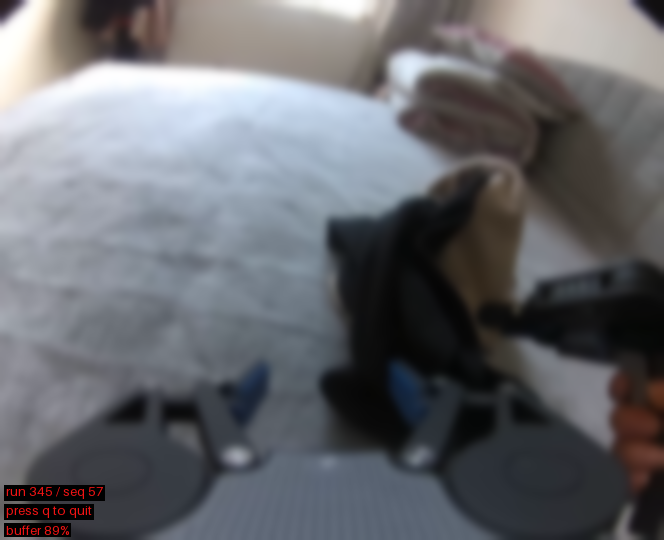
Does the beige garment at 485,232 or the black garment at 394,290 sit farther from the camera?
The beige garment.
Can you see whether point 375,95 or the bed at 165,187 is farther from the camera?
Point 375,95.
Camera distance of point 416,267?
Roughly 176 millimetres.
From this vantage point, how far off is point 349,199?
Roughly 404 millimetres.
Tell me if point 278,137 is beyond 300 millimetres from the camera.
Yes.
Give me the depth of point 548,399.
Roughly 247 millimetres.
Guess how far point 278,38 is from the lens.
Roughly 1680 millimetres.
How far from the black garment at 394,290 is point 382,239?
Roughly 35 millimetres.
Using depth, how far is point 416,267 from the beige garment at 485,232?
Roughly 66 millimetres.
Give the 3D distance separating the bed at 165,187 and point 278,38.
Roughly 2205 millimetres.
